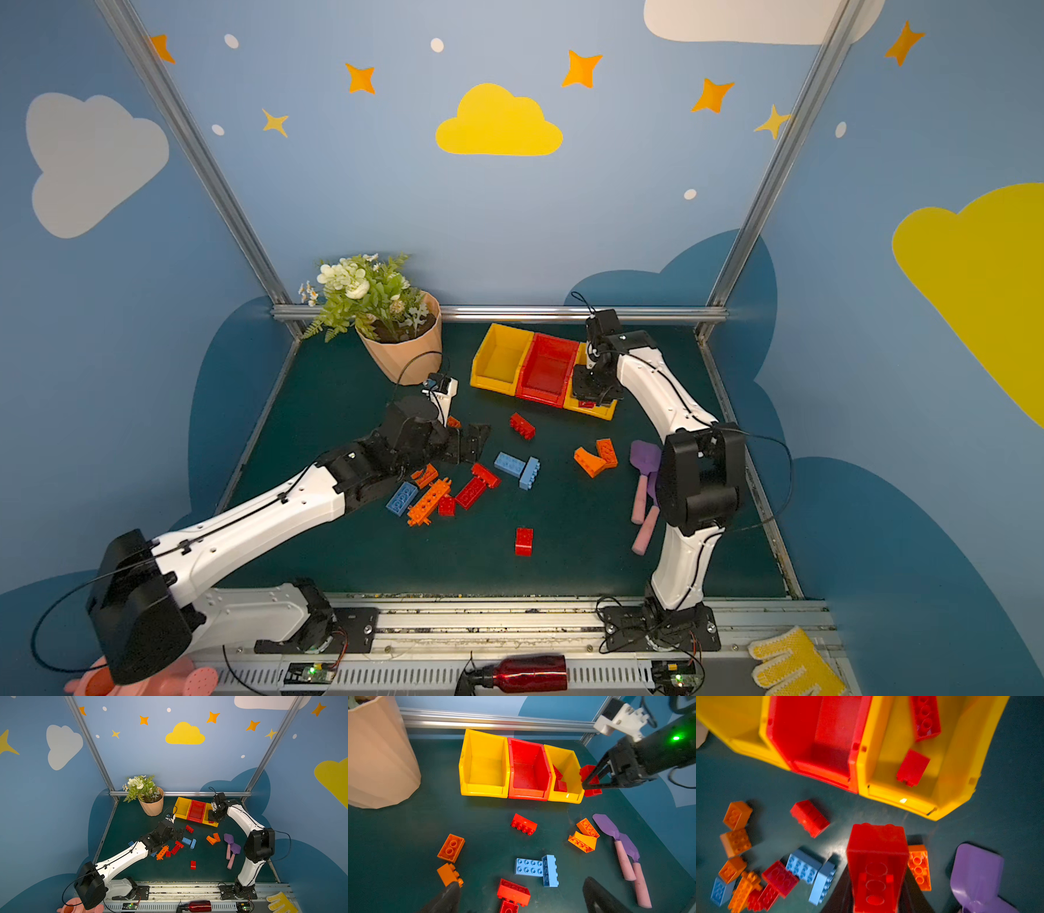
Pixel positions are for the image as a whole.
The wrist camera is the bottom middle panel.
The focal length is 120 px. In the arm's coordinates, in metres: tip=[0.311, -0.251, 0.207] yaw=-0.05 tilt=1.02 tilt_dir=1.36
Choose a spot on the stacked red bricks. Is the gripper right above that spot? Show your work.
Stacked red bricks: pixel (513, 891)
Spot straight below the gripper: (493, 890)
Error right in the image ≈ 0.035 m
Error up in the image ≈ -0.002 m
Image right, in the arm's axes = (cos(yaw), sin(yaw)) = (cos(-0.05), sin(-0.05)) = (0.999, -0.050)
Image up, in the arm's axes = (-sin(yaw), cos(yaw)) = (0.050, 0.999)
Move = error right × image right + error up × image up = 0.035 × (0.999, -0.050) + (-0.002) × (0.050, 0.999) = (0.035, -0.004) m
Goal = tip + move = (0.311, -0.251) + (0.035, -0.004) = (0.346, -0.255) m
Length of the move = √(0.035² + (-0.004)²) = 0.035 m
Lined up (within 0.02 m)? 0.035 ≥ 0.02, so no
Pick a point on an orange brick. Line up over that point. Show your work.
Orange brick: pixel (448, 874)
Spot straight below the gripper: (493, 890)
Error right in the image ≈ -0.087 m
Error up in the image ≈ 0.025 m
Image right, in the arm's axes = (cos(yaw), sin(yaw)) = (cos(-0.05), sin(-0.05)) = (0.999, -0.050)
Image up, in the arm's axes = (-sin(yaw), cos(yaw)) = (0.050, 0.999)
Move = error right × image right + error up × image up = -0.087 × (0.999, -0.050) + 0.025 × (0.050, 0.999) = (-0.086, 0.029) m
Goal = tip + move = (0.311, -0.251) + (-0.086, 0.029) = (0.225, -0.222) m
Length of the move = √((-0.086)² + 0.029²) = 0.091 m
Already lined up (within 0.02 m)? 0.091 ≥ 0.02, so no
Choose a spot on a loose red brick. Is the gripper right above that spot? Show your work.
Loose red brick: pixel (524, 824)
Spot straight below the gripper: (493, 890)
Error right in the image ≈ 0.060 m
Error up in the image ≈ 0.134 m
Image right, in the arm's axes = (cos(yaw), sin(yaw)) = (cos(-0.05), sin(-0.05)) = (0.999, -0.050)
Image up, in the arm's axes = (-sin(yaw), cos(yaw)) = (0.050, 0.999)
Move = error right × image right + error up × image up = 0.060 × (0.999, -0.050) + 0.134 × (0.050, 0.999) = (0.067, 0.131) m
Goal = tip + move = (0.311, -0.251) + (0.067, 0.131) = (0.378, -0.120) m
Length of the move = √(0.067² + 0.131²) = 0.147 m
Lined up (within 0.02 m)? 0.147 ≥ 0.02, so no
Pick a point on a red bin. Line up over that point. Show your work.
Red bin: pixel (526, 794)
Spot straight below the gripper: (493, 890)
Error right in the image ≈ 0.068 m
Error up in the image ≈ 0.220 m
Image right, in the arm's axes = (cos(yaw), sin(yaw)) = (cos(-0.05), sin(-0.05)) = (0.999, -0.050)
Image up, in the arm's axes = (-sin(yaw), cos(yaw)) = (0.050, 0.999)
Move = error right × image right + error up × image up = 0.068 × (0.999, -0.050) + 0.220 × (0.050, 0.999) = (0.079, 0.216) m
Goal = tip + move = (0.311, -0.251) + (0.079, 0.216) = (0.390, -0.035) m
Length of the move = √(0.079² + 0.216²) = 0.230 m
Already lined up (within 0.02 m)? 0.230 ≥ 0.02, so no
